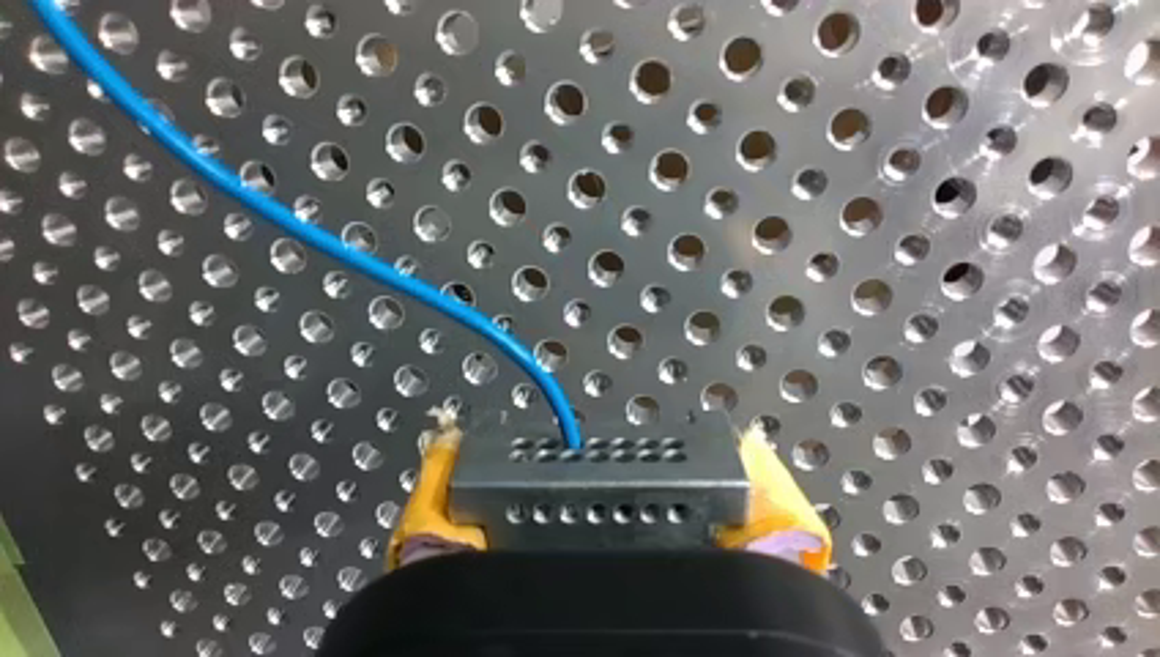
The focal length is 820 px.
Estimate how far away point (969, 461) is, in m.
0.211
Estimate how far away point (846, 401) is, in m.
0.208
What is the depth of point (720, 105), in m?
0.184
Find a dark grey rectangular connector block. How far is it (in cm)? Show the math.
Location: (630, 494)
Opposite edges: (451, 492), (744, 480)
Apparent size = sqrt((744 - 451)**2 + (492 - 480)**2) = 293 px
Real size ~ 3.9 cm
Depth = focal length * real size / apparent size = 820 * 3.9 / 293 = 10.9 cm
